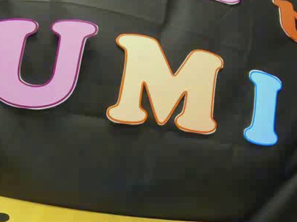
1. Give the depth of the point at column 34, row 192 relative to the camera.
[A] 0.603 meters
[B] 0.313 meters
[A] 0.603 meters
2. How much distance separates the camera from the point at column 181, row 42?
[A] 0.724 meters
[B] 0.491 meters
[A] 0.724 meters
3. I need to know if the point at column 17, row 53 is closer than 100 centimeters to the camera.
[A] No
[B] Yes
[B] Yes
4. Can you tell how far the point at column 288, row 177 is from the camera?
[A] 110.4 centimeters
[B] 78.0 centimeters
[B] 78.0 centimeters
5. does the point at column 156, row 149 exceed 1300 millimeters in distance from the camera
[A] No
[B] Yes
[A] No
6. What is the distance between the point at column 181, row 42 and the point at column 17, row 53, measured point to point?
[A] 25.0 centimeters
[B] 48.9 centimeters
[B] 48.9 centimeters
